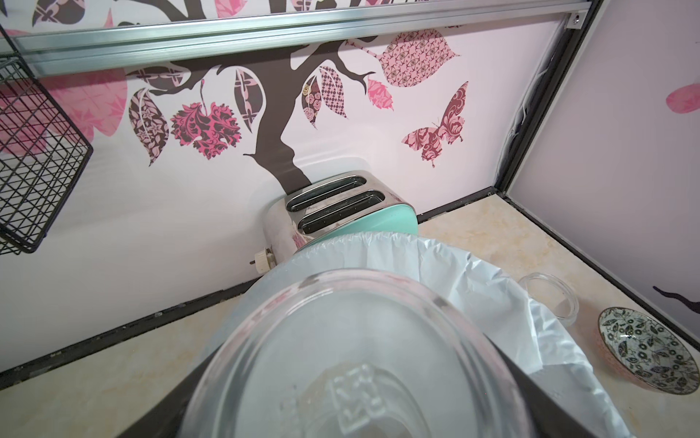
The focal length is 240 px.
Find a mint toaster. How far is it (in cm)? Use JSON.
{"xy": [341, 212], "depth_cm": 39.5}
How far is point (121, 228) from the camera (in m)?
0.369
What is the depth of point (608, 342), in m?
0.409
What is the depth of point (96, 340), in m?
0.431
